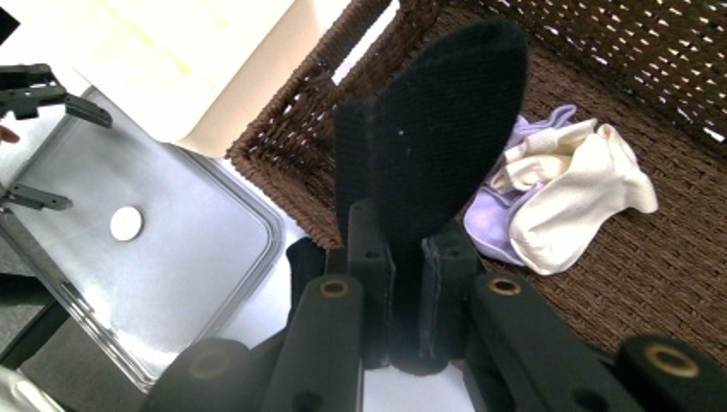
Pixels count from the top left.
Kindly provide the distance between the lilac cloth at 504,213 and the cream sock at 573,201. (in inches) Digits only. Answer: 2.1
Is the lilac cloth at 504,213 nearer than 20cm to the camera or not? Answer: Nope.
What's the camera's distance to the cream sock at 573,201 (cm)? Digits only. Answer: 27.3
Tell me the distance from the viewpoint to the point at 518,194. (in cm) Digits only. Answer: 30.1
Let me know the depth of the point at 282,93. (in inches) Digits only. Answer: 9.7
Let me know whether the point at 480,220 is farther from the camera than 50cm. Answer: Nope.
